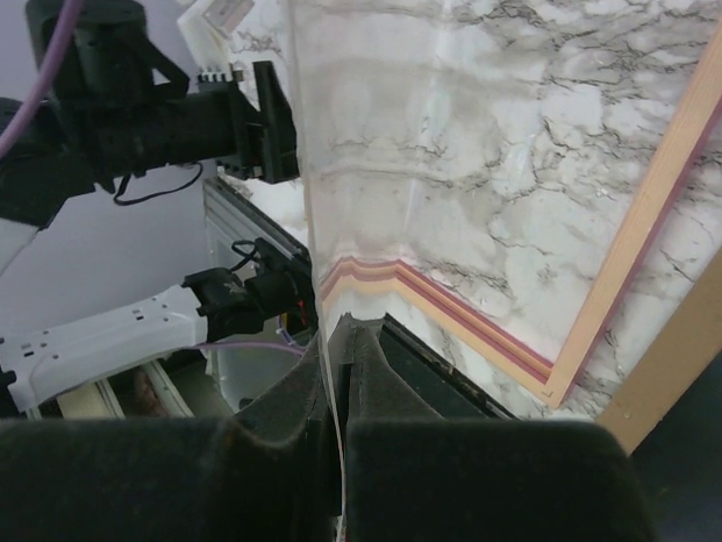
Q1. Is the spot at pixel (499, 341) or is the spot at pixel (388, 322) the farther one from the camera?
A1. The spot at pixel (388, 322)

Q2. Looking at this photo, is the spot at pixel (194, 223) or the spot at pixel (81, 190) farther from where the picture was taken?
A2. The spot at pixel (194, 223)

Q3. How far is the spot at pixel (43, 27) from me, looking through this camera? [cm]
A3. 27.8 centimeters

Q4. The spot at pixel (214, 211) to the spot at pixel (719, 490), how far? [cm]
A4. 75.8 centimeters

